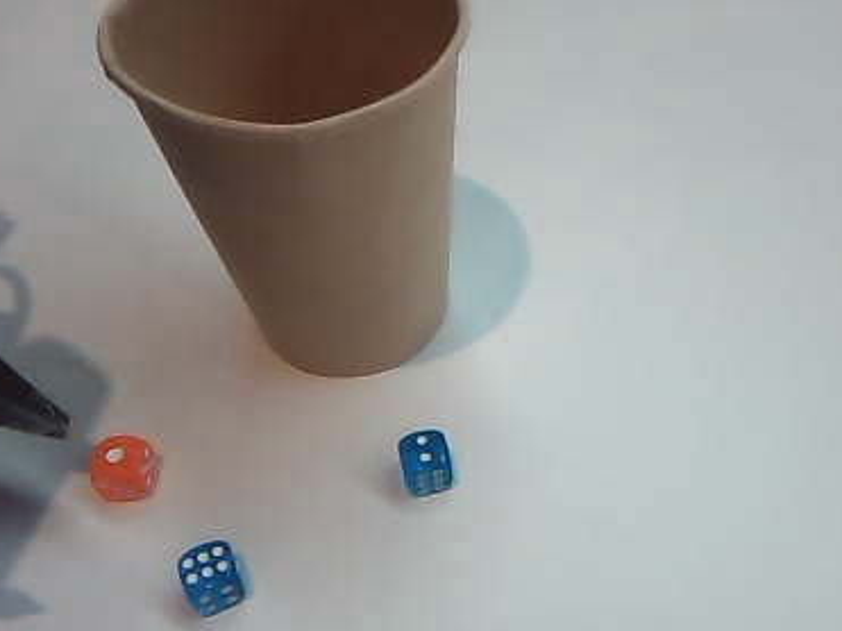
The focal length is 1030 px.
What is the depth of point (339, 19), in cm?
25.4
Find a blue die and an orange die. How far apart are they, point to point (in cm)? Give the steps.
Blue die: at (425, 455), depth ~ 24.4 cm
Orange die: at (123, 461), depth ~ 24.6 cm
Offset across the image ~ 7.2 cm
Depth offset = 24.6 - 24.4 = 0.2 cm
Distance = sqrt(offset across the image**2 + depth offset**2) = sqrt(7.2**2 + 0.2**2) = 7.2 cm
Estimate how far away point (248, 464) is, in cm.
25.8
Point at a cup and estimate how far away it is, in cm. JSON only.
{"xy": [284, 53], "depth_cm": 25.9}
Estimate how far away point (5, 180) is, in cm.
32.7
